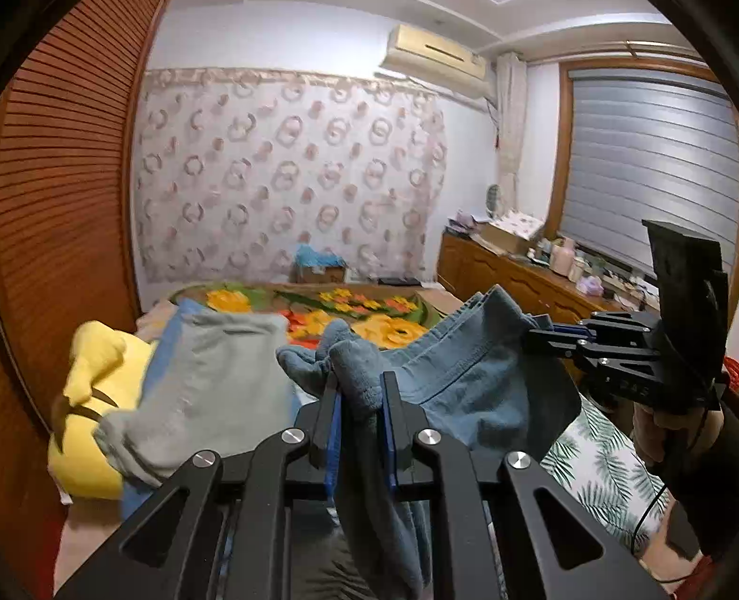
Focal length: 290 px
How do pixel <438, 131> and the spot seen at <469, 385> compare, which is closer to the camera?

spot seen at <469, 385>

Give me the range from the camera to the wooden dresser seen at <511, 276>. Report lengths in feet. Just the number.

5.5

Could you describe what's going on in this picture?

Black grippers are holding up a piece of blue-grey fabric in a lived-in bedroom, with a person's hand on one of the devices at the right. Behind it are a colourful floral cover, a grey cloth draped over something and a yellow plush-looking item. A patterned curtain hangs on the back wall, and a cluttered wooden cabinet stands beneath a window with grey blinds.

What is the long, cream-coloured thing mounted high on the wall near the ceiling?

An air conditioner

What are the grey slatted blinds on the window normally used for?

Blocking light and giving privacy

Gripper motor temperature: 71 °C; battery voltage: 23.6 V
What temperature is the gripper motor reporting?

71 °C

